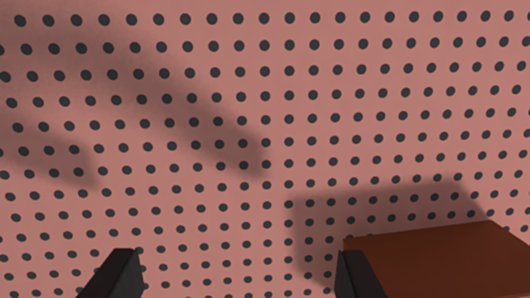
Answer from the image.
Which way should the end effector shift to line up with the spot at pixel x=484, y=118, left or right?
right
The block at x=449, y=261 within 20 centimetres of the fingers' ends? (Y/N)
Y
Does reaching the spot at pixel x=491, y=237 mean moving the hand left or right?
right
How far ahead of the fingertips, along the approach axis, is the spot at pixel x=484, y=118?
65 millimetres
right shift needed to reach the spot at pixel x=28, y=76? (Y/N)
N
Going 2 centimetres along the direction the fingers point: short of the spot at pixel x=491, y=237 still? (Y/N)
Y
